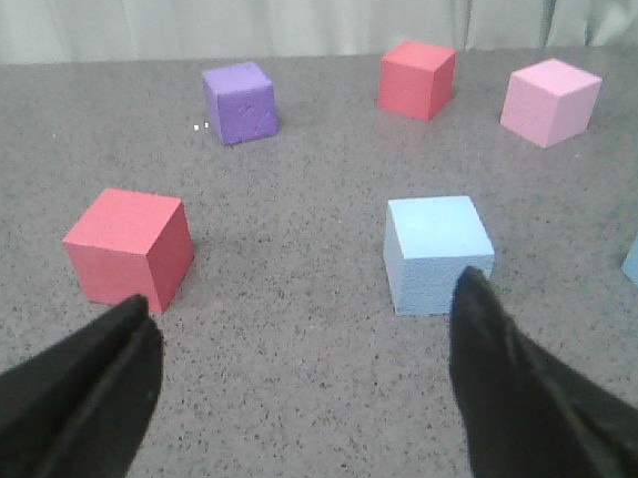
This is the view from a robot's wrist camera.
| depth reading for the spot at 353,314 (inches) | 15.4 |
| which nearer the spot at 433,255 vs the spot at 13,266 | spot at 433,255 |
| Euclidean the spot at 353,314–the spot at 433,255 (inches) | 3.0 |
| the spot at 72,193 camera depth (inches) | 19.8 |
| the spot at 250,374 depth estimate (inches) | 14.0 |
| sensor-to-spot at 19,68 distance (inches) | 27.9 |
